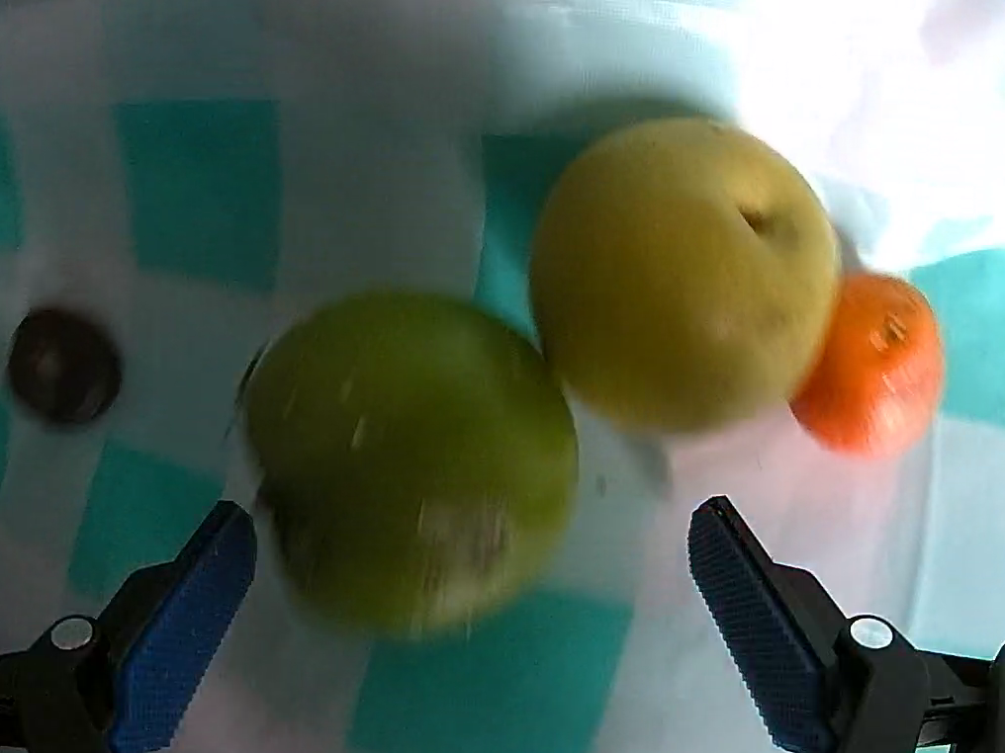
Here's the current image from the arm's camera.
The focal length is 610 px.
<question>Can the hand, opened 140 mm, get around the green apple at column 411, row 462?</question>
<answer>yes</answer>
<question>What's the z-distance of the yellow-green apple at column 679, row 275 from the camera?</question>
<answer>approximately 96 mm</answer>
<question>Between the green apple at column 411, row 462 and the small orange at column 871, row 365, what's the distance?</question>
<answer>approximately 90 mm</answer>
